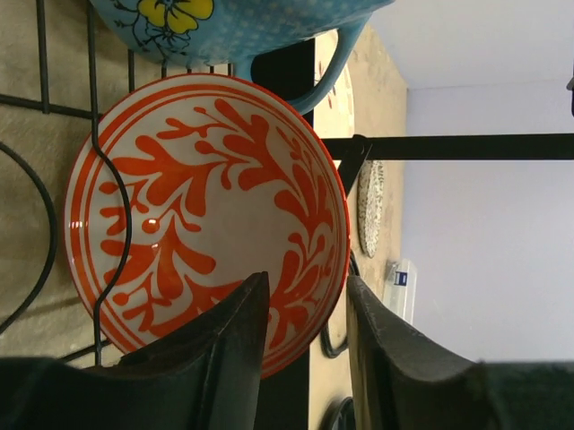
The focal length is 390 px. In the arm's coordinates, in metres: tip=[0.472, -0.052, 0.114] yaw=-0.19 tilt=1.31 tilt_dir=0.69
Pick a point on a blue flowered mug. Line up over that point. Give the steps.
Blue flowered mug: at (190, 33)
Going straight down, the gripper lands at: (297, 279)
Gap right in the image ≈ -0.022 m
Gap up in the image ≈ 0.093 m
Image right, in the arm's axes = (cos(yaw), sin(yaw)) = (cos(-0.19), sin(-0.19)) = (0.982, -0.189)
Image up, in the arm's axes = (-sin(yaw), cos(yaw)) = (0.189, 0.982)
Move = gap right × image right + gap up × image up = -0.022 × (0.982, -0.189) + 0.093 × (0.189, 0.982) = (-0.004, 0.095) m
Target = tip + move = (0.472, -0.052) + (-0.004, 0.095) = (0.468, 0.043) m
Distance to move = √((-0.004)² + 0.095²) = 0.095 m
Lined up before moving (within 0.02 m)? 0.095 ≥ 0.02, so no
